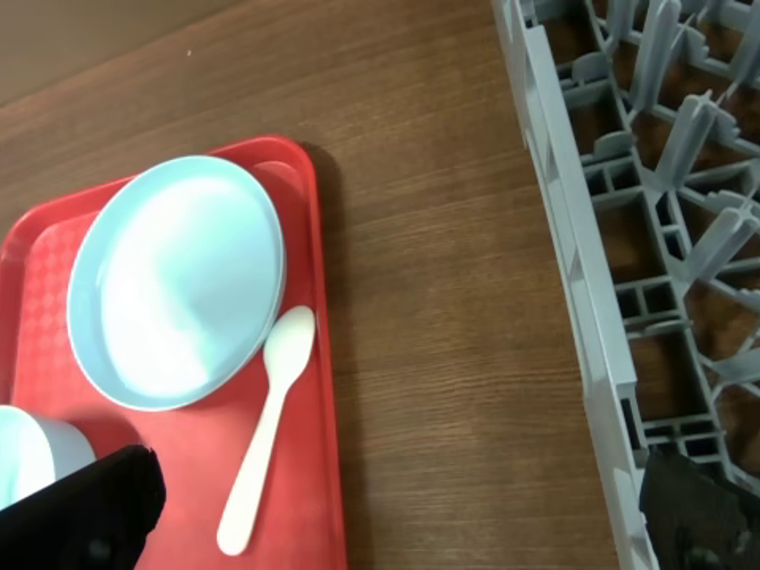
am i left of the spoon near <293, 333>
Reply YES or NO.
Answer: NO
Advance the TCP 0.35 m along its approach direction: would it remain short of the spoon near <293, 333>? Reply YES or NO.
Answer: NO
